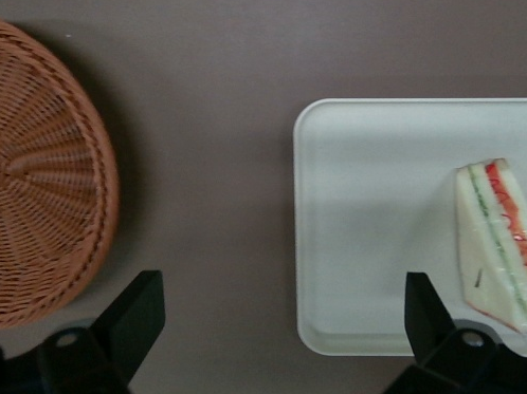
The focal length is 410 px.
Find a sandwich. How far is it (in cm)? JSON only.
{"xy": [506, 241], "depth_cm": 34.1}
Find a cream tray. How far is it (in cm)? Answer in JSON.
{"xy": [379, 204], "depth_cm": 40.2}
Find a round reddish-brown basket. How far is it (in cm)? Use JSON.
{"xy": [30, 204], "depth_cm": 39.7}
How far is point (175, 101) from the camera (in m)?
0.389
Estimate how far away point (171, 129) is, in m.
0.394
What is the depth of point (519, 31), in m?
0.368
